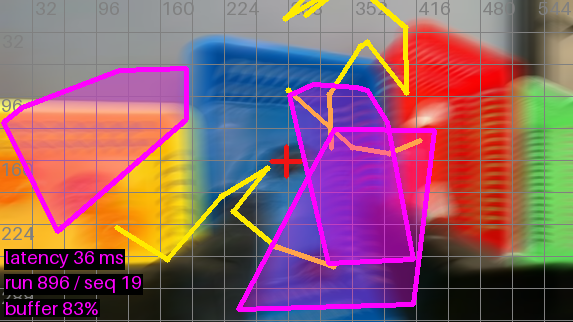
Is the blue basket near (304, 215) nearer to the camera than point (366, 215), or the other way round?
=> Point (366, 215)
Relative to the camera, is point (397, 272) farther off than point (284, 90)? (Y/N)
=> N
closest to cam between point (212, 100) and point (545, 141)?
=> Point (212, 100)
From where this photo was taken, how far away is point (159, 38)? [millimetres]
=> 180 mm
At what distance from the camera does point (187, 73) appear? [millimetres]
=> 185 mm
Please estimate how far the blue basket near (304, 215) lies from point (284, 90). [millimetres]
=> 86 mm
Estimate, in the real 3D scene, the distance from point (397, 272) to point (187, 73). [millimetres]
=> 165 mm
